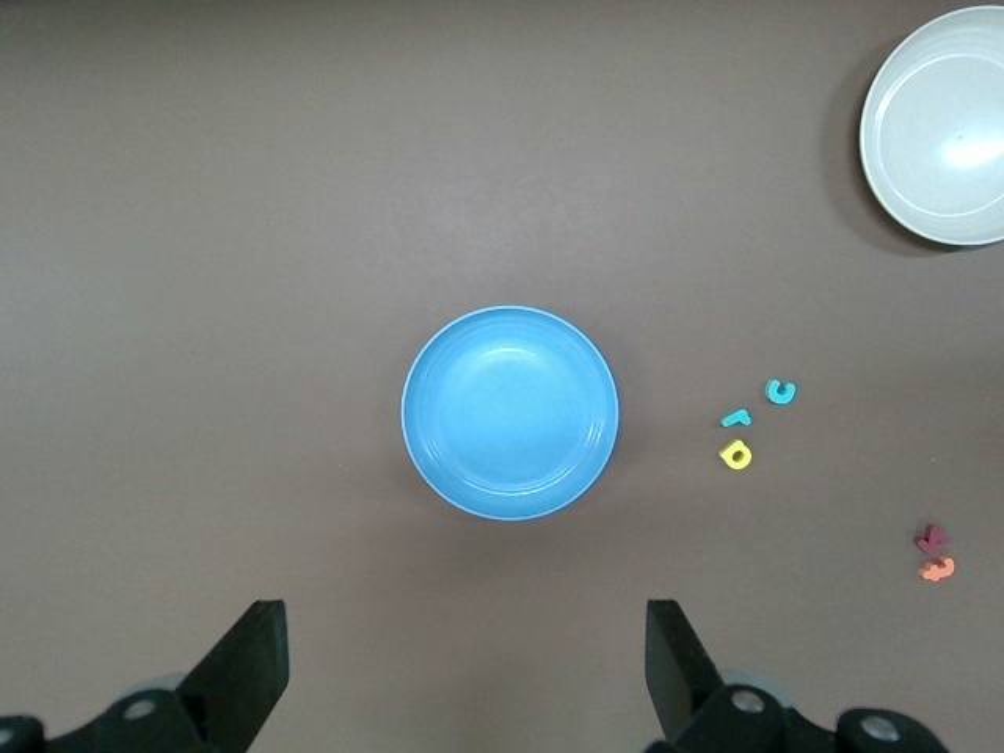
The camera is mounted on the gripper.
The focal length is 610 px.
The blue plate measures 196 mm across.
Seen from the camera, the blue plate lies at a depth of 568 mm.
